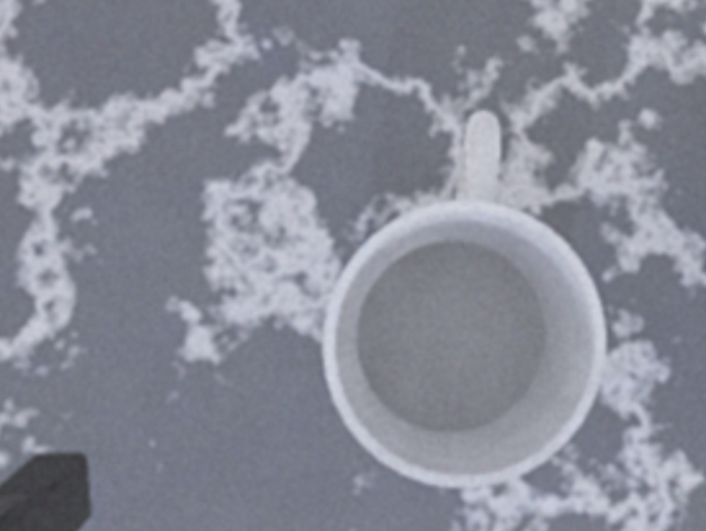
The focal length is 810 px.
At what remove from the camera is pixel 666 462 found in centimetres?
31.1

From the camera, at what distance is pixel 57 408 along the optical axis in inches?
13.00

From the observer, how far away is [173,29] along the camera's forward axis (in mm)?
337

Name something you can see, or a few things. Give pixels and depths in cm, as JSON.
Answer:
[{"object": "mug", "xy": [465, 336], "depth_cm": 31.7}]

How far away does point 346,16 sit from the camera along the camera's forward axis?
0.333 metres

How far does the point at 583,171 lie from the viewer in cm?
32.1

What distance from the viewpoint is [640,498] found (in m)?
0.311
